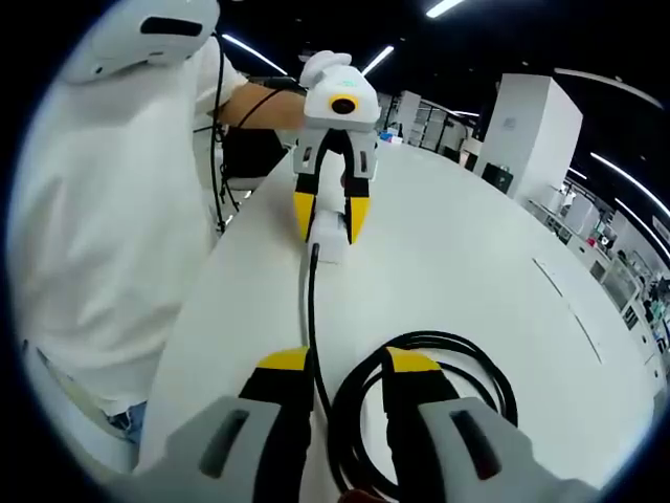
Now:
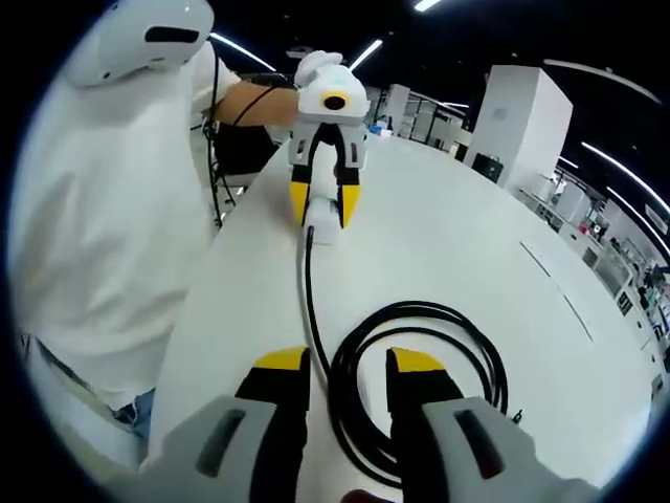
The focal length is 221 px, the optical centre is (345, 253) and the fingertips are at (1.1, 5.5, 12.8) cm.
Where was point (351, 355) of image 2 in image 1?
[355, 392]
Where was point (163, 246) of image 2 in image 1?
[158, 256]
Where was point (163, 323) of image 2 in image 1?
[156, 339]
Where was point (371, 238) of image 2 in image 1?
[379, 253]
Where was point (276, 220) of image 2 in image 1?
[280, 232]
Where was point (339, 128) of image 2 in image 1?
[348, 135]
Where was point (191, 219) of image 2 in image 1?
[189, 225]
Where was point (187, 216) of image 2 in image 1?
[186, 221]
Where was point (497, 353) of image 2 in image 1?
[509, 384]
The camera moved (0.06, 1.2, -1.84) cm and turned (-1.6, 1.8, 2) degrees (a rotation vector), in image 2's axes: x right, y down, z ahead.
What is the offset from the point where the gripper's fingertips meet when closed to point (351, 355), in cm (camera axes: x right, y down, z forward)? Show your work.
In image 1: (355, 392)
Lens distortion: too large to triangulate
Depth ≈ 14.1 cm
Right of the camera ≈ 0.4 cm
Down from the camera ≈ 7.0 cm
Offset = (right, down, depth) - fingertips = (0.4, 7.0, 14.1) - (1.1, 5.5, 12.8) = (-0.7, 1.5, 1.3) cm
Between the fingers? maybe
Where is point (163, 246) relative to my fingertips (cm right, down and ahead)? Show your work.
In image 1: (158, 256)
Lens distortion: too large to triangulate
Depth ≈ 15.8 cm
Right of the camera ≈ -17.4 cm
Down from the camera ≈ -0.7 cm
Offset = (right, down, depth) - fingertips = (-17.4, -0.7, 15.8) - (1.1, 5.5, 12.8) = (-18.5, -6.2, 3.0) cm
Between the fingers? no
